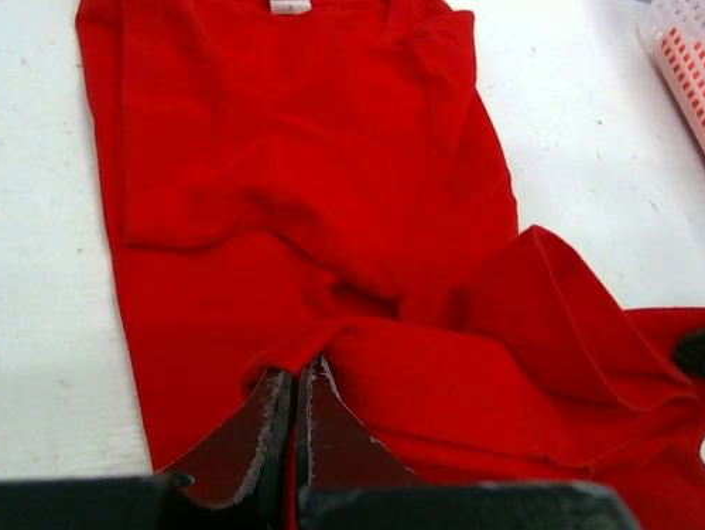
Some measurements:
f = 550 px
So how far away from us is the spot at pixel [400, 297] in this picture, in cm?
Its depth is about 27.8 cm.
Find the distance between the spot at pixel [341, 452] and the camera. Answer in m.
0.084 m from the camera.
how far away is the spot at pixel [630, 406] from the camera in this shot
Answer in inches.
About 7.9 in.
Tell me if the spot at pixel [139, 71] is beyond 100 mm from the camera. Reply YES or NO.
YES.
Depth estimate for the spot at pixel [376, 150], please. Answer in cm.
The camera is 32.2 cm from the spot at pixel [376, 150].
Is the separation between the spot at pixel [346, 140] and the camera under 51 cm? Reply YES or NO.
YES.
